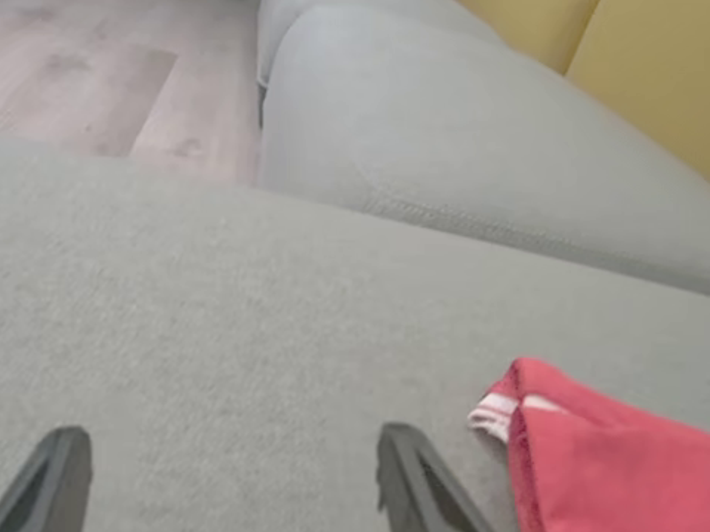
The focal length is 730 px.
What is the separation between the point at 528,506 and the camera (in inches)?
9.79

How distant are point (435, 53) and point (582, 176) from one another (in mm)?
501

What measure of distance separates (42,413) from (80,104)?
1609mm

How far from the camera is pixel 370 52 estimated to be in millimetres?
1155

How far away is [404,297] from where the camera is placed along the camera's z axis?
0.377 m

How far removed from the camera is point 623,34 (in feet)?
5.102

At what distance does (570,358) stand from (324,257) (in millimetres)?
132

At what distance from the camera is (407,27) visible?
4.683 feet

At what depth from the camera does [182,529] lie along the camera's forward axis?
0.205 m

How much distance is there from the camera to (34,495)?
3.23 inches

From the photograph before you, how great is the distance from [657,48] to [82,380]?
1.383 meters

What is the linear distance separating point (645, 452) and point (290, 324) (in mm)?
146

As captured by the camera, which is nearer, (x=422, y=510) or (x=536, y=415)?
(x=422, y=510)

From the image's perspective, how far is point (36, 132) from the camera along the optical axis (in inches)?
56.83

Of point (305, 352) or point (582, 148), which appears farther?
point (582, 148)

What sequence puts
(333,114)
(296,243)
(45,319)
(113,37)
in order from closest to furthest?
(45,319) → (296,243) → (333,114) → (113,37)

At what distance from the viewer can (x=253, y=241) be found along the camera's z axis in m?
0.387

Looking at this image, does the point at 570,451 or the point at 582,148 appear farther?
the point at 582,148

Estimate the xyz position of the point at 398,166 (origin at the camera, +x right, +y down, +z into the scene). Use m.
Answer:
(0.038, -0.093, 0.730)

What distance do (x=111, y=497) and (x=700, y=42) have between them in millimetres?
1327

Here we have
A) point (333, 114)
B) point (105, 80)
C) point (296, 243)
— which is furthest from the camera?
point (105, 80)

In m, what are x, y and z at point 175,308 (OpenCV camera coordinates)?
(-0.077, 0.017, 0.305)

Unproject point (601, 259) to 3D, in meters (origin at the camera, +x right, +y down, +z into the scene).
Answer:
(0.225, -0.003, 0.728)
